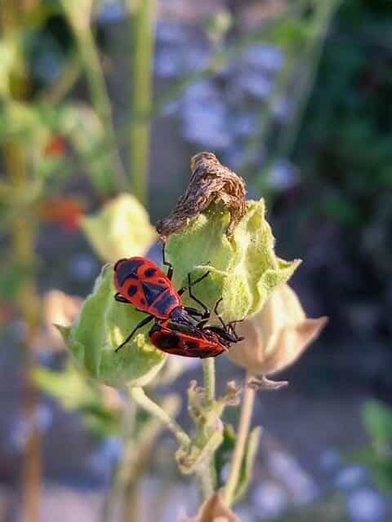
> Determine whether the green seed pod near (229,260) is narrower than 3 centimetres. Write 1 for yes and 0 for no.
1
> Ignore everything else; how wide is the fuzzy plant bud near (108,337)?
Around 1.3 centimetres
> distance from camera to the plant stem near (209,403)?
Around 16.9 centimetres
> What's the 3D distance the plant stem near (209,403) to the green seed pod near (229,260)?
Around 2.2 centimetres
